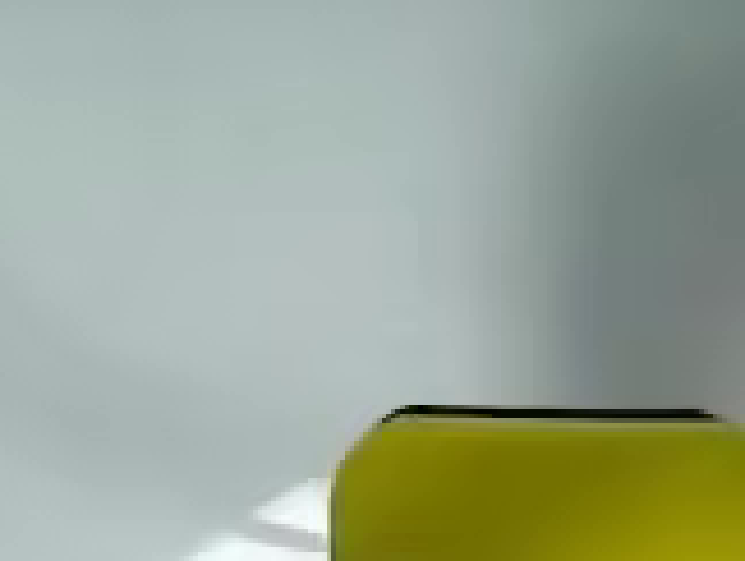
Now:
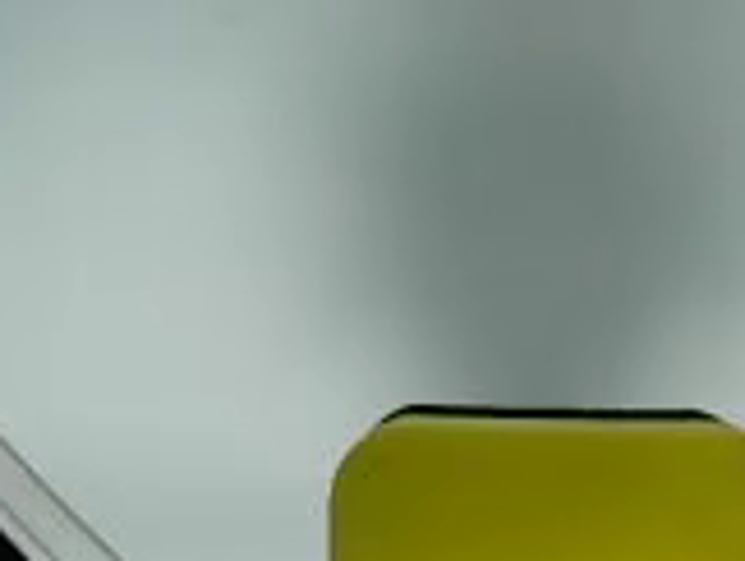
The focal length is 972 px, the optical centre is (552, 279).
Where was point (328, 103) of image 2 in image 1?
[27, 111]
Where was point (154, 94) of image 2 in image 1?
out of view
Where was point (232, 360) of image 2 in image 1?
out of view
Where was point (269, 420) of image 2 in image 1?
out of view
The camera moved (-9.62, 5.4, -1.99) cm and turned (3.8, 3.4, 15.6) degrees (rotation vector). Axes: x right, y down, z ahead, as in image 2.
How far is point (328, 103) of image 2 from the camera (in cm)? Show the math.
Same point in image 1: (27, 111)
Lens distortion: too large to triangulate
Depth ≈ 23.2 cm
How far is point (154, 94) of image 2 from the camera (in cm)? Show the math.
Same point in image 1: out of view, so can't triangulate
Depth ≈ 22.8 cm
